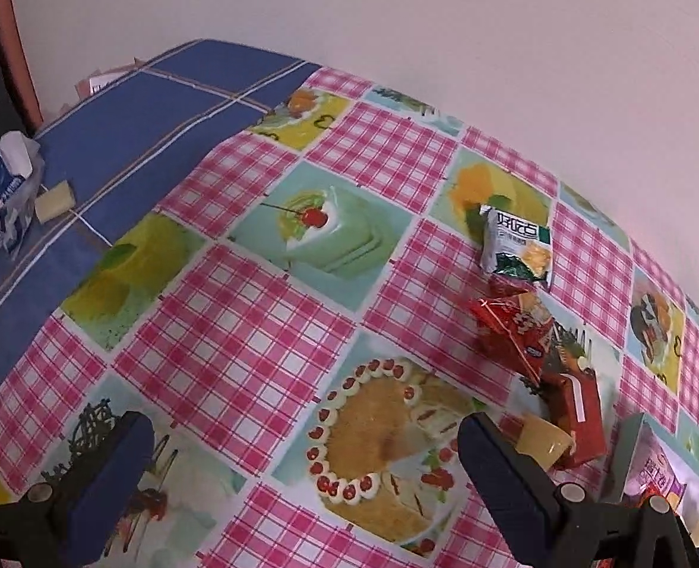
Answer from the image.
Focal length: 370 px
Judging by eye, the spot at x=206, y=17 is 433 mm from the camera.
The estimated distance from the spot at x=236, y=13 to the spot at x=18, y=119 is 1061 mm.
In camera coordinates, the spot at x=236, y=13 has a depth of 414 mm.
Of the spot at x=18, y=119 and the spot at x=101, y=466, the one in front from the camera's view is the spot at x=101, y=466.
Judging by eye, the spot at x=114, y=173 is 285 mm from the camera.
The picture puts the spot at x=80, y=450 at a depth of 165 mm.
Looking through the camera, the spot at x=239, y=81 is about 392 mm away.
